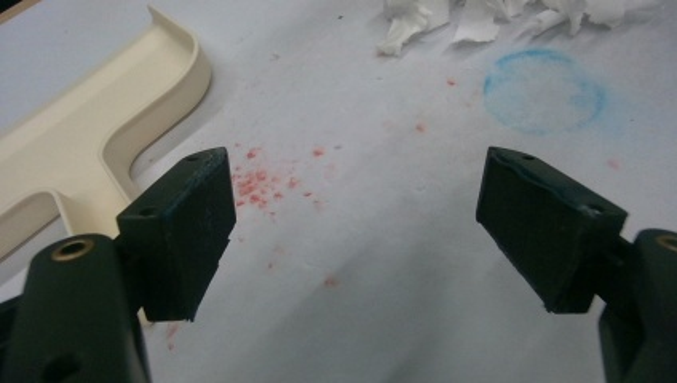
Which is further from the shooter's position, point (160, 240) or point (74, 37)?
point (74, 37)

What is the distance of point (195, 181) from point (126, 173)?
0.356 feet

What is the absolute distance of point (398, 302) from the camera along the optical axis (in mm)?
116

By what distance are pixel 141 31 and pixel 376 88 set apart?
0.619ft

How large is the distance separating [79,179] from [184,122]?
6.1 cm

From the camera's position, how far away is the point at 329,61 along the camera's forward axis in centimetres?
18.4

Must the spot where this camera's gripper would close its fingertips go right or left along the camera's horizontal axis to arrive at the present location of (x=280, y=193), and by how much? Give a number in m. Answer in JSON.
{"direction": "left", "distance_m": 0.030}

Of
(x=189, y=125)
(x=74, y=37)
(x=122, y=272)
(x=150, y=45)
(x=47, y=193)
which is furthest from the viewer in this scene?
(x=74, y=37)

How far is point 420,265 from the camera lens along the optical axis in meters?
0.120

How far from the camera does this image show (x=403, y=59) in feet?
0.566

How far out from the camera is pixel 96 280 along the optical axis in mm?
60

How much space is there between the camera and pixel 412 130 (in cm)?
15.0

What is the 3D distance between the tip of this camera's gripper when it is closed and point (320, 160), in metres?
0.047

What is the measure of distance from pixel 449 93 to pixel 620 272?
10.6cm

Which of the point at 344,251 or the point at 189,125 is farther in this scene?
the point at 189,125

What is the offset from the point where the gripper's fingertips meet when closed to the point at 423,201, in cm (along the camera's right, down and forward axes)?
(2.8, 0.8, 2.4)

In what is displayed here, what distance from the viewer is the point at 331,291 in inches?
4.83

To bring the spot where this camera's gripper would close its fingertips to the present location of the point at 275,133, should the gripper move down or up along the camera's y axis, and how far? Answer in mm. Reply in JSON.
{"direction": "up", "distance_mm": 23}

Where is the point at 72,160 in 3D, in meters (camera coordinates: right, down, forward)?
(-0.145, -0.017, 0.187)

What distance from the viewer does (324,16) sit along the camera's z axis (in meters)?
0.205

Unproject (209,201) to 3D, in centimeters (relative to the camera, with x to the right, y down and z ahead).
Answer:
(-3.3, 0.3, 9.0)

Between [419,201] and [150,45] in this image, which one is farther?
[150,45]

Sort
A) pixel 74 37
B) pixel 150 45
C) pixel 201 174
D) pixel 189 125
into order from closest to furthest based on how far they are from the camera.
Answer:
pixel 201 174 < pixel 189 125 < pixel 150 45 < pixel 74 37

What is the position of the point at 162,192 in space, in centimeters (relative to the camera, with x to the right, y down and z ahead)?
(-4.0, 0.0, 7.9)

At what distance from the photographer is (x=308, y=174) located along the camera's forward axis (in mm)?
150

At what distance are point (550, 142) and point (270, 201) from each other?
4.47 inches

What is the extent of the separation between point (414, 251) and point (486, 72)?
0.092 metres
